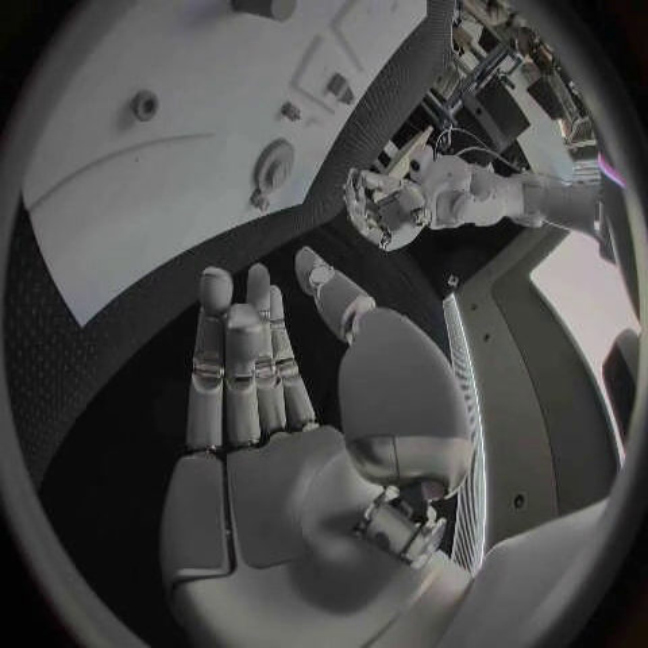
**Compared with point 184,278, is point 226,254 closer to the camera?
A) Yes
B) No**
B) No

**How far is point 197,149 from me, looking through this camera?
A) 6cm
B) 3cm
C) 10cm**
C) 10cm

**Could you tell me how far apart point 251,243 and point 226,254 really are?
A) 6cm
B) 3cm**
A) 6cm

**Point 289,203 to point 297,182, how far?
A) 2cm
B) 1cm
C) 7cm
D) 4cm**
D) 4cm

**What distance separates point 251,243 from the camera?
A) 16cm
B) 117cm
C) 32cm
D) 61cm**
C) 32cm

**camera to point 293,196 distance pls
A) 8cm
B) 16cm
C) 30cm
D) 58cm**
C) 30cm

